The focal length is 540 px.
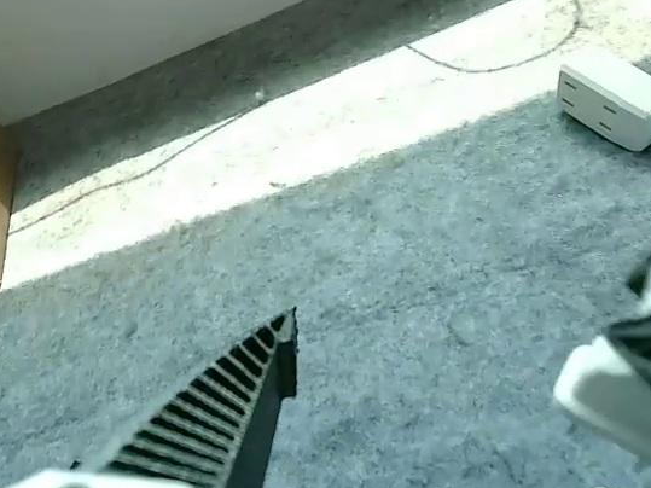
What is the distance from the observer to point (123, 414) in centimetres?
24.5

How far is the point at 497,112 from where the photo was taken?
292 millimetres

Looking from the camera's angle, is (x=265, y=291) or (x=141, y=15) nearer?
(x=265, y=291)

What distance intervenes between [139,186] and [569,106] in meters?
0.250

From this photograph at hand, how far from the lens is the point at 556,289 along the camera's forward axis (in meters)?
0.221

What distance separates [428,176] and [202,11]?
244mm

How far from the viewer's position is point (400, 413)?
209 mm

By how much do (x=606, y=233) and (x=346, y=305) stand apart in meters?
0.114

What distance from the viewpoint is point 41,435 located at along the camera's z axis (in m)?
0.252

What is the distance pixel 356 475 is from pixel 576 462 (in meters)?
0.075

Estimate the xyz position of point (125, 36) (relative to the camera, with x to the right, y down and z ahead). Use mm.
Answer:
(-152, -157, 413)

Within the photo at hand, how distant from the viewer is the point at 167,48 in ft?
1.400

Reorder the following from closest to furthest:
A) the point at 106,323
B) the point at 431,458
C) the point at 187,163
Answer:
the point at 431,458, the point at 106,323, the point at 187,163

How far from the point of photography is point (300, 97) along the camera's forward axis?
352 millimetres

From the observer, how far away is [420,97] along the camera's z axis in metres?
0.318

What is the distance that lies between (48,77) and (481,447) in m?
0.406

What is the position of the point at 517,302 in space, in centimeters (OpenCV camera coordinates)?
(7.8, 2.4, 22.3)

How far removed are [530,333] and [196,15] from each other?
339 millimetres

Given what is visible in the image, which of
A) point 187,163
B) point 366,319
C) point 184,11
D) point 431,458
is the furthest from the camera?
point 184,11

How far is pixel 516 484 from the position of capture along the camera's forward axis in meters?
0.184

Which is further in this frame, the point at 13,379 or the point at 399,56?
the point at 399,56

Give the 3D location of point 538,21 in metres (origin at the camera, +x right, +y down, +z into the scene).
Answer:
(0.127, -0.133, 0.328)
